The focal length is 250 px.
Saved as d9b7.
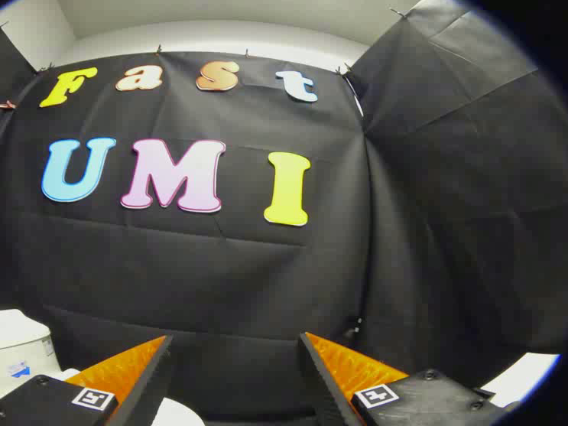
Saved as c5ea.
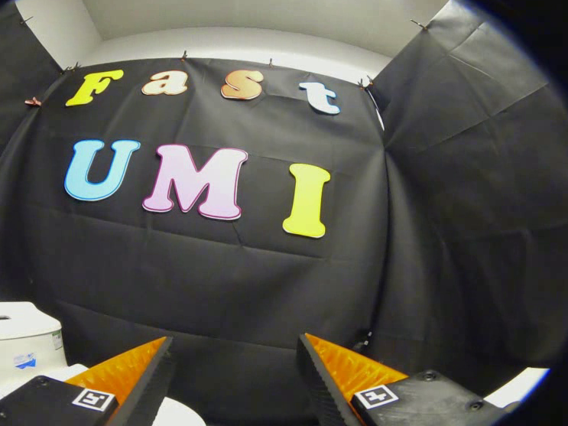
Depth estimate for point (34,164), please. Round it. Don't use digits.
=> Twenty-eight inches.
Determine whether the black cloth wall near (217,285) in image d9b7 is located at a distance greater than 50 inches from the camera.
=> No.
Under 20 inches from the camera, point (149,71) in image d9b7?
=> No.
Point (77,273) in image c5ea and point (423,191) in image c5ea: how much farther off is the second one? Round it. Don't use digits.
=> Ten inches.
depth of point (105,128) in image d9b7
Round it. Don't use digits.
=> Thirty-two inches.
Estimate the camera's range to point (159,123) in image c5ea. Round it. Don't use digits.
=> Thirty-seven inches.
